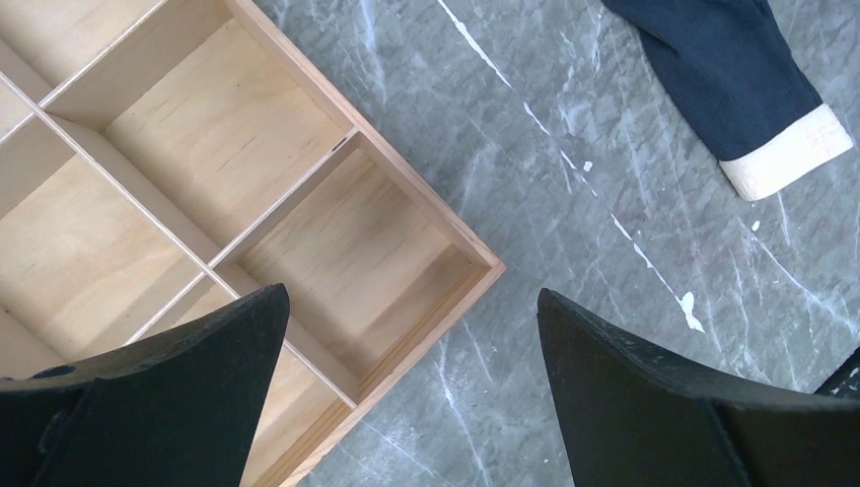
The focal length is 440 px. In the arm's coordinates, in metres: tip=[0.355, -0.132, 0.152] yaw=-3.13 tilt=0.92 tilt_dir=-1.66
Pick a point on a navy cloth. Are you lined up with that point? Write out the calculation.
Navy cloth: pixel (741, 91)
Spot straight below the gripper: (390, 279)
Offset right in the image ~ 0.232 m
Offset up in the image ~ 0.128 m
Image right, in the arm's axes = (cos(yaw), sin(yaw)) = (cos(-3.13), sin(-3.13)) = (-1.000, -0.012)
Image up, in the arm's axes = (-sin(yaw), cos(yaw)) = (0.012, -1.000)
Move = offset right * image right + offset up * image up = 0.232 * (-1.000, -0.012) + 0.128 * (0.012, -1.000) = (-0.230, -0.131) m
New position = tip + move = (0.355, -0.132) + (-0.230, -0.131) = (0.125, -0.263) m
Distance to move = sqrt((-0.230)**2 + (-0.131)**2) = 0.265 m
Lined up (within 0.02 m)? 0.265 >= 0.02, so no
